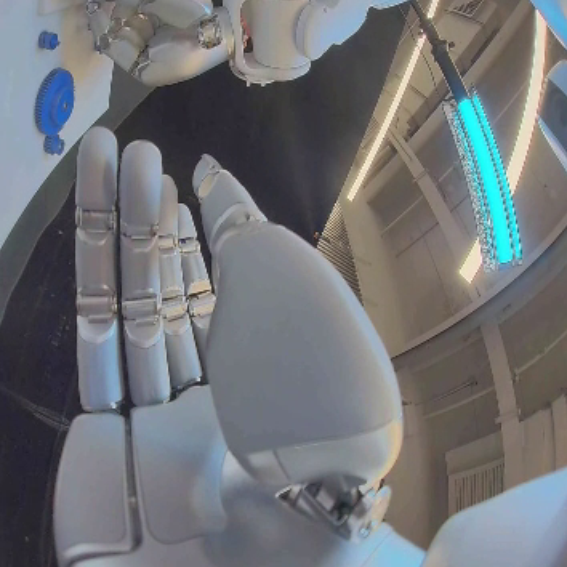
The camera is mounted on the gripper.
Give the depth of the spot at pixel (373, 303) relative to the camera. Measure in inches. 82 inches
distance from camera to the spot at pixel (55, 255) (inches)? 19 inches
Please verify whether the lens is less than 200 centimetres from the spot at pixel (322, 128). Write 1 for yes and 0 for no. 1
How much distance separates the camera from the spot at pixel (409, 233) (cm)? 272 centimetres
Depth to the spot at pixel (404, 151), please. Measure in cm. 226 centimetres
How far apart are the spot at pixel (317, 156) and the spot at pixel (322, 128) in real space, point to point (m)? 0.13 metres
